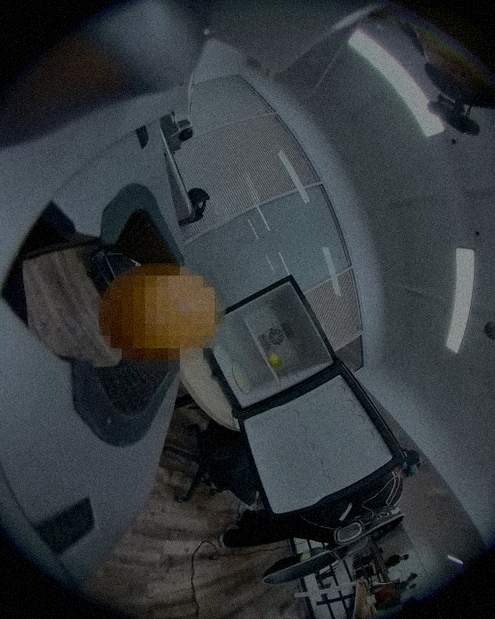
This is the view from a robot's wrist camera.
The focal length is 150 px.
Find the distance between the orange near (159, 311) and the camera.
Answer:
Roughly 7.6 centimeters.
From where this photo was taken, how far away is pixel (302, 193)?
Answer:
Approximately 133.5 centimeters.
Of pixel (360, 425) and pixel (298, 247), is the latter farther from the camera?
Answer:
Yes
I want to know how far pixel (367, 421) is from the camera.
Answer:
It's roughly 31.1 centimeters from the lens.
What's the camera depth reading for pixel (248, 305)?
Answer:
Estimated at 58.0 centimeters.
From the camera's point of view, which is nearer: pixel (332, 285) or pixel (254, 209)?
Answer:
The nearer one is pixel (254, 209).
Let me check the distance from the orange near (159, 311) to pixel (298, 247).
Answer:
171.7 centimeters
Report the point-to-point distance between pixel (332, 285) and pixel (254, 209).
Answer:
Straight line: 131.2 centimeters.
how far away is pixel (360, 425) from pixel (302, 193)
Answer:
Roughly 196.7 centimeters.
